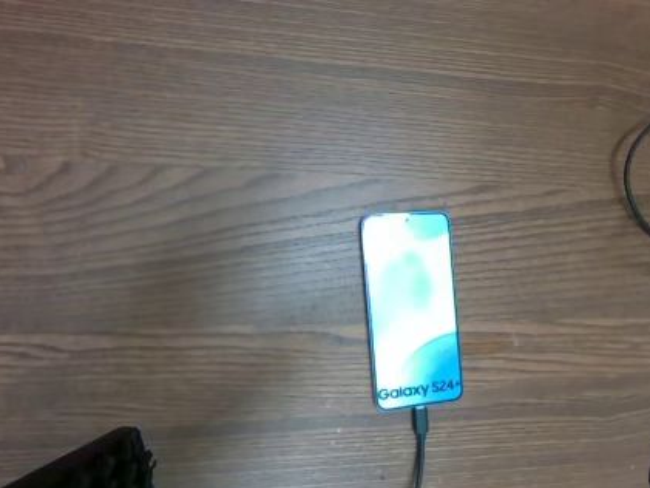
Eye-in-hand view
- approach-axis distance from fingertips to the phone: 10.9 inches
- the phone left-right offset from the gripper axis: Right 0.8 inches
